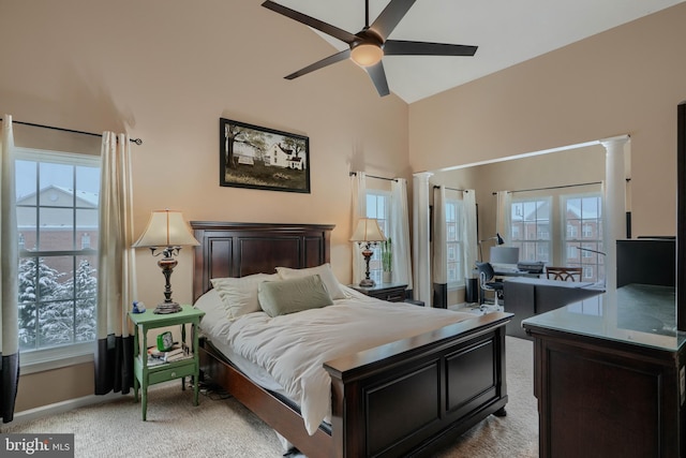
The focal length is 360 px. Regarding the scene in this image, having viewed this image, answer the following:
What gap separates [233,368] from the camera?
271 centimetres

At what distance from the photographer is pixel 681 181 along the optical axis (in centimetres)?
135

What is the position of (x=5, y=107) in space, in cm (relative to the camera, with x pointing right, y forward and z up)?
(-245, 261, 88)

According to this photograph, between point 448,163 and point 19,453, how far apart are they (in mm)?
5126

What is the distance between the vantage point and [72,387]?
2863mm

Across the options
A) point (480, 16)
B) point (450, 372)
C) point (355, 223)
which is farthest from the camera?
point (355, 223)

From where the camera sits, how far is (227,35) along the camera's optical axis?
3.72 meters

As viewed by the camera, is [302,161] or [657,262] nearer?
[657,262]

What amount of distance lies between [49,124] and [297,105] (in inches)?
93.9

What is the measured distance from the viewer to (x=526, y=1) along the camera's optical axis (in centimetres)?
344

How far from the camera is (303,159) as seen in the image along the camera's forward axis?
4297 mm

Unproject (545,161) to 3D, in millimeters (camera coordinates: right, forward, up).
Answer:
(3732, 6621, 1247)

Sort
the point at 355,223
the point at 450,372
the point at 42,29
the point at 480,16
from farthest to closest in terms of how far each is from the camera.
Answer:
the point at 355,223 → the point at 480,16 → the point at 42,29 → the point at 450,372

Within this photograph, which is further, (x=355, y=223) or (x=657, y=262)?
(x=355, y=223)

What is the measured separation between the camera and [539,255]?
677 centimetres

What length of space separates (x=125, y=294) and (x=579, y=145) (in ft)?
15.5

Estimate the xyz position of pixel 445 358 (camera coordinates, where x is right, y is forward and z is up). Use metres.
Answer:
(0.64, 2.25, -0.82)

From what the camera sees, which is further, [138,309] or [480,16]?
[480,16]

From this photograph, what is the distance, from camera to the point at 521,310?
15.9ft

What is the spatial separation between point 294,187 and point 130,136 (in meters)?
1.71

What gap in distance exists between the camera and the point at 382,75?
9.34 ft

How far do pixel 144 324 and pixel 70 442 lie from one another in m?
0.82

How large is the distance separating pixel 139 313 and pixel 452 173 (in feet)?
18.5
